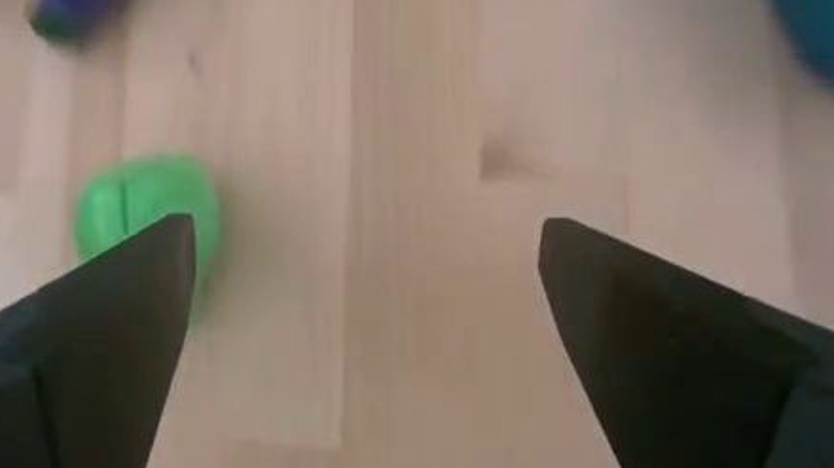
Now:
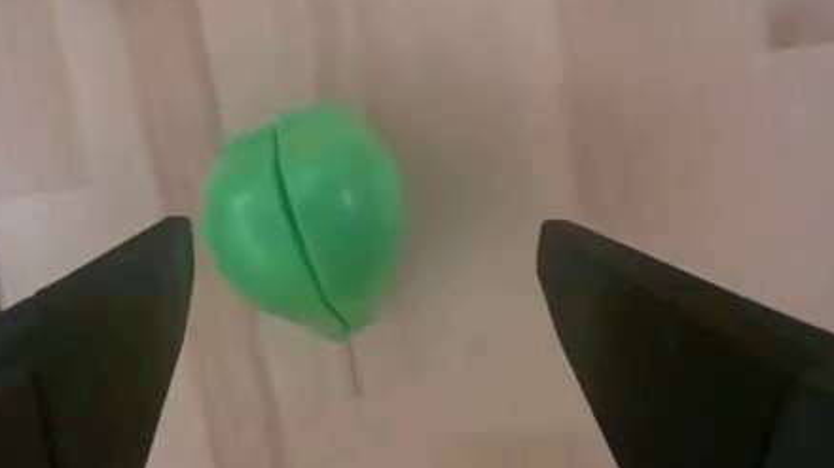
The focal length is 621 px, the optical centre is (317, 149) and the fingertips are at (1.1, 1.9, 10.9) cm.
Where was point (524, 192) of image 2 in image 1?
[310, 253]
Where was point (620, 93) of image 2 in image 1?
[384, 189]
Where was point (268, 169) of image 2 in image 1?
[120, 182]
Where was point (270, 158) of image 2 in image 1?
[124, 175]
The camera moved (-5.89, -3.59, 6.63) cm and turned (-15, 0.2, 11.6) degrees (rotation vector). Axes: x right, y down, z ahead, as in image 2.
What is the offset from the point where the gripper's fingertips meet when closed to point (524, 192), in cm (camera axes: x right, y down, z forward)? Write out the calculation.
In image 1: (310, 253)
Lens distortion: small
With the camera's turn undone = (310, 253) rotated by (15, -0.2, -11.6) degrees = (312, 90)
Disparity in x = 312 - 524 = -212 px
Pixels from centre = 312 - 317 = -5 px
Depth = (focal length * move right - pixels from centre * move ahead) / disparity = (621 * (-5.89) - (-5) * 6.63) / (-212) = (-3657.69 - (-33.15)) / (-212) = -3624.54 / (-212) = 17.1 cm
Right of the camera = (x - centre x) * depth / focal length = (524 - 317) * 17.1 / 621 = 5.7 cm
Down from the camera = (y - centre y) * depth / focal length = (192 - 149) * 17.1 / 621 = 1.2 cm
From the fingertips = (right, down, depth) - fingertips = (5.7, 1.2, 17.1) - (1.1, 1.9, 10.9) = (4.6, -0.7, 6.2) cm
Between the fingers? no
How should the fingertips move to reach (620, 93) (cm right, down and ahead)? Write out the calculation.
In image 1: (384, 189)
Lens distortion: small
With the camera's turn undone = (384, 189) rotated by (15, -0.2, -11.6) degrees = (373, 11)
Disparity in x = 373 - 620 = -247 px
Pixels from centre = 373 - 317 = 56 px
Depth = (focal length * move right - pixels from centre * move ahead) / disparity = (621 * (-5.89) - 56 * 6.63) / (-247) = (-3657.69 - 371.28) / (-247) = -4028.97 / (-247) = 16.3 cm
Right of the camera = (x - centre x) * depth / focal length = (620 - 317) * 16.3 / 621 = 8.0 cm
Down from the camera = (y - centre y) * depth / focal length = (93 - 149) * 16.3 / 621 = -1.5 cm
From the fingertips = (right, down, depth) - fingertips = (8.0, -1.5, 16.3) - (1.1, 1.9, 10.9) = (6.9, -3.4, 5.4) cm
Between the fingers? no
